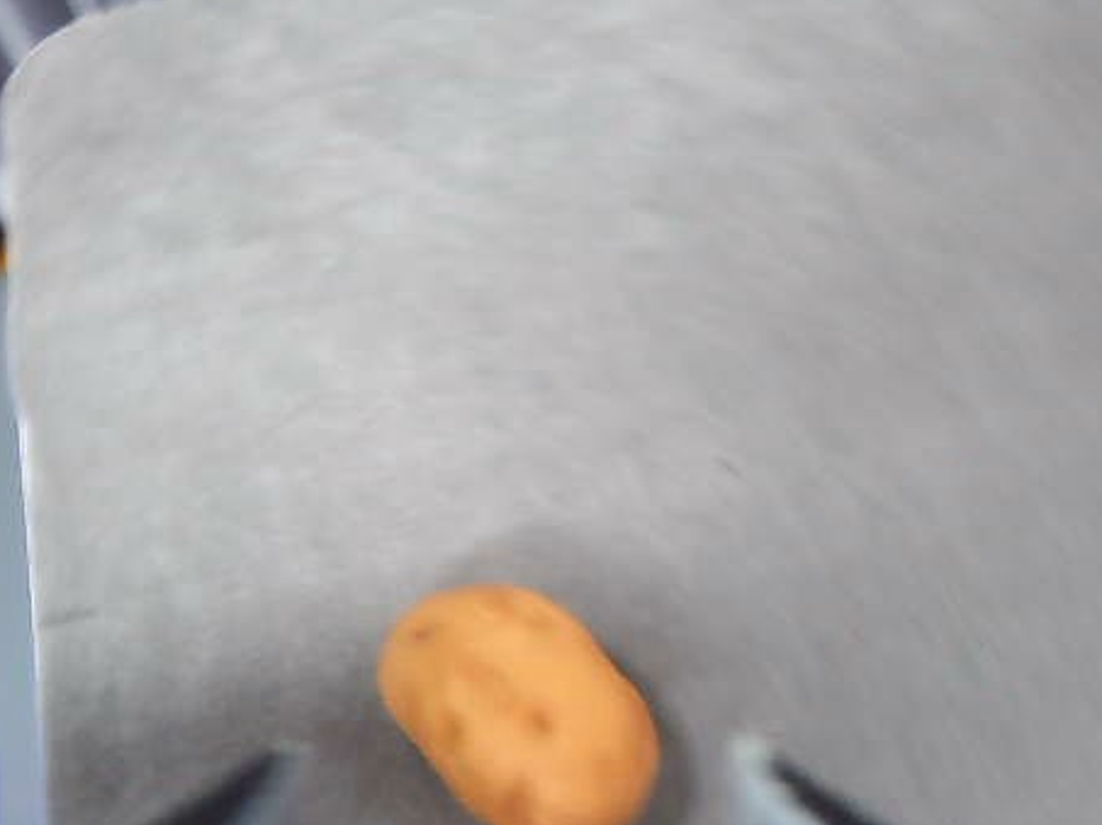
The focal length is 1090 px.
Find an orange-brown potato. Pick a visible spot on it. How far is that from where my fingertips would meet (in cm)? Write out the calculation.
Where the fingertips would meet: pixel (531, 772), depth ≈ 13.4 cm
Orange-brown potato: pixel (519, 714), depth ≈ 29.8 cm
Forward = object depth - fingertip depth = 29.8 - 13.4 = 16.4 cm
Right of the fingertips ≈ -0.4 cm
Down from the fingertips ≈ 1.6 cm
Straight-line distance = √(forward² + right² + down²) = √(16.4² + (-0.4)² + 1.6²) = 16.5 cm
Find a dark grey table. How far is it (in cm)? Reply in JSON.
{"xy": [901, 346], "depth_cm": 40.8}
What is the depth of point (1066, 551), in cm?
36.5
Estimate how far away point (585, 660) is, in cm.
30.9
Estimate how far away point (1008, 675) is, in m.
0.35
